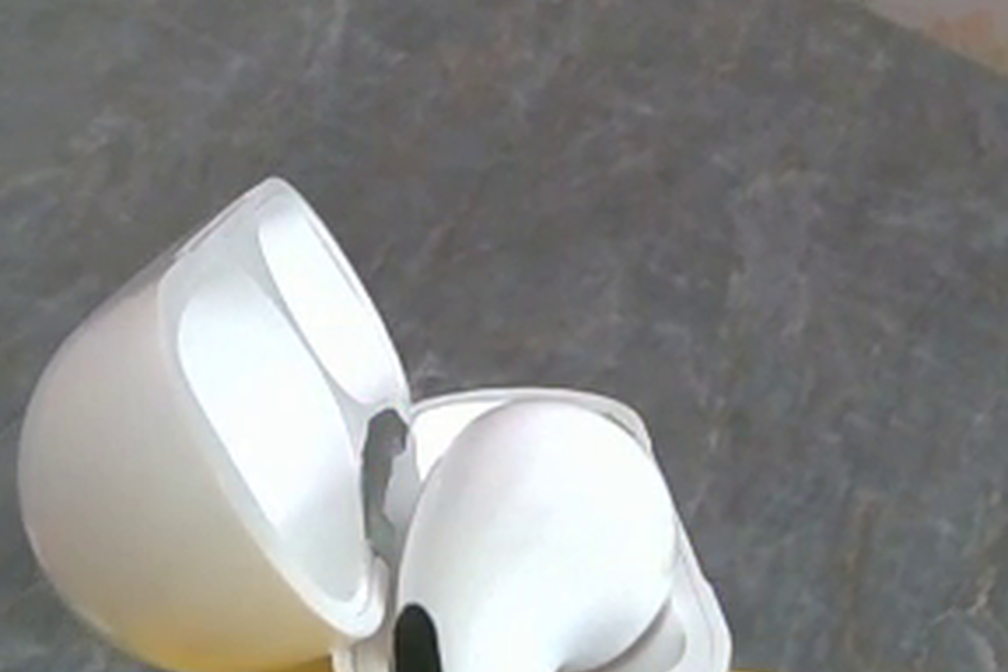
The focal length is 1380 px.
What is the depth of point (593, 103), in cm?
55.4
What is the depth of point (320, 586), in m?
0.065
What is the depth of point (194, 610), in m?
0.065
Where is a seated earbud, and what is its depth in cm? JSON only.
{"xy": [544, 537], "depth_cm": 7.0}
